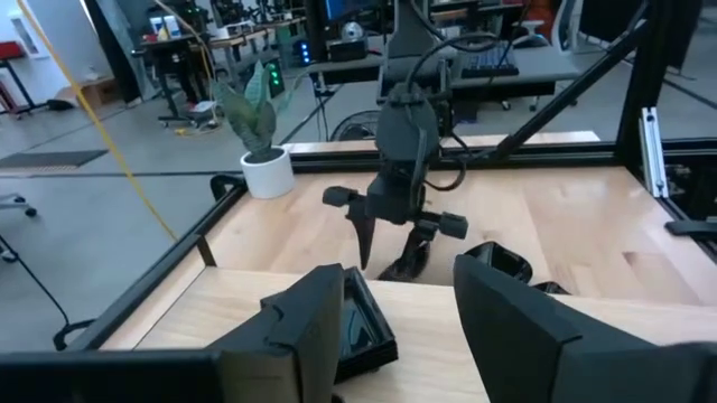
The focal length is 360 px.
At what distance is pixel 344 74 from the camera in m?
1.138

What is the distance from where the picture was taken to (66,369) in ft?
0.118

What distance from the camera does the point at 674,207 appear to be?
0.535 metres

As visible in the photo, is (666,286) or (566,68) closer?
(666,286)

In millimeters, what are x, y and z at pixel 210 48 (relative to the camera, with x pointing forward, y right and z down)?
(4139, -1738, -1796)

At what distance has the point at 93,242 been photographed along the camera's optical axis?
2.326 metres

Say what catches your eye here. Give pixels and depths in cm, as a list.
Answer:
- square black plate (361, 326): 20.0 cm

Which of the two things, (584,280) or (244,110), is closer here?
(584,280)

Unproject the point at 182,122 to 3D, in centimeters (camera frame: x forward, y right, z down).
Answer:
(442.8, -220.1, -101.1)

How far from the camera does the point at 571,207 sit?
1.864 feet

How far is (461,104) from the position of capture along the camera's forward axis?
3.575ft

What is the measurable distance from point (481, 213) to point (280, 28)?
541.7 cm

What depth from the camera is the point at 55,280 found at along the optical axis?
2026 mm

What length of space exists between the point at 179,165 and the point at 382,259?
329.7 cm

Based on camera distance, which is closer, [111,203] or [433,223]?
[433,223]

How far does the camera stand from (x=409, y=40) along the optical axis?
1.389ft

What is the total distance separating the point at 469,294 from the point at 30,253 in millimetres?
3106

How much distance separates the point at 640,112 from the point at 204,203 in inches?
101.75
